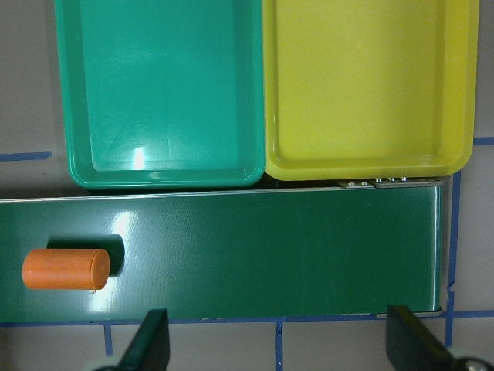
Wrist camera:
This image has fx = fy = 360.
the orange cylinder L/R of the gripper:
Left
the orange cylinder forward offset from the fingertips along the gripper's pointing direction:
0.24 m
